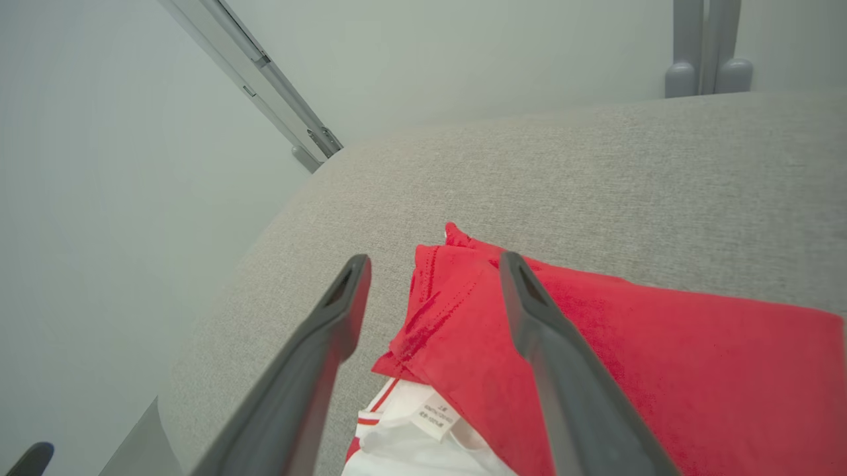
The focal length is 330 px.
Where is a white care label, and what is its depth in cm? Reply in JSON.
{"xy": [437, 417], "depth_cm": 18.8}
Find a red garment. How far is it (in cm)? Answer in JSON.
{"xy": [724, 364], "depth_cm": 12.9}
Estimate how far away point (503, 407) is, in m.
0.157
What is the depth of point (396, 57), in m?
0.740
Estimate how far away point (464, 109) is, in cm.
76.6
